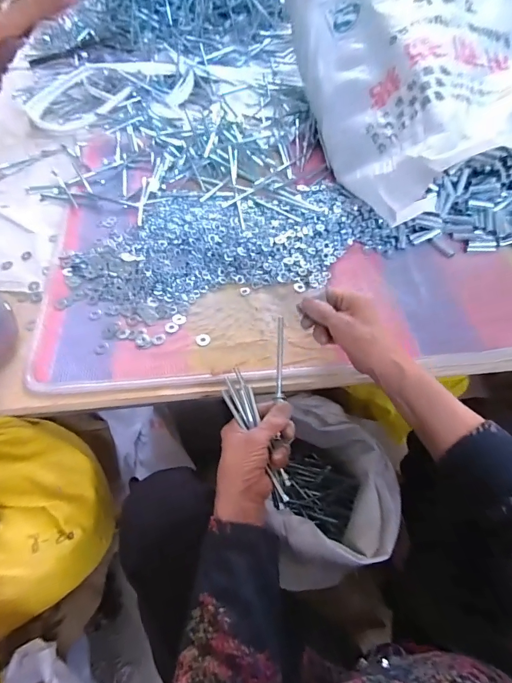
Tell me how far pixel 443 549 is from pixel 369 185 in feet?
1.711

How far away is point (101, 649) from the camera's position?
27.07 inches

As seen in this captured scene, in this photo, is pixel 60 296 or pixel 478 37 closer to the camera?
pixel 60 296

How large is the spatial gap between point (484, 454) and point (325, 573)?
341 mm

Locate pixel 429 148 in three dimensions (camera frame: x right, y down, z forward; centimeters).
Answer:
(21.8, -24.3, 50.6)

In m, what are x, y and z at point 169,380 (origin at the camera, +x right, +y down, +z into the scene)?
(-0.116, 0.052, 0.475)

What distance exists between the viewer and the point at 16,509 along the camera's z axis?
435 mm

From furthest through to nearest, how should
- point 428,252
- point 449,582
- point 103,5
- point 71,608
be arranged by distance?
point 103,5
point 428,252
point 71,608
point 449,582

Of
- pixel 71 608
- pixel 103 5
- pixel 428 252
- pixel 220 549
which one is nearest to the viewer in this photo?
pixel 220 549

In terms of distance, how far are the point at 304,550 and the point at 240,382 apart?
0.853 ft

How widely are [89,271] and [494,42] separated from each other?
2.403 ft

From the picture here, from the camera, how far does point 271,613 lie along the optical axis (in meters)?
0.363

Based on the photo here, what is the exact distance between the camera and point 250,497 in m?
0.375

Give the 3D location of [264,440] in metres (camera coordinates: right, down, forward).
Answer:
(0.008, 0.110, 0.399)

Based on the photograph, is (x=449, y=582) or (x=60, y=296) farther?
(x=60, y=296)

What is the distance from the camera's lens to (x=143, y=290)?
1.829 feet

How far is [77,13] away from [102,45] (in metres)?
0.245

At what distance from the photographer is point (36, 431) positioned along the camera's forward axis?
1.662ft

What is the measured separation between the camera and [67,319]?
0.536 meters

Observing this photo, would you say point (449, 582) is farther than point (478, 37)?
No

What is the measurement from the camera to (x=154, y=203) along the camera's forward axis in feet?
2.263

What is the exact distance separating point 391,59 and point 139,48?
2.457 feet

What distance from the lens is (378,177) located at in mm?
581
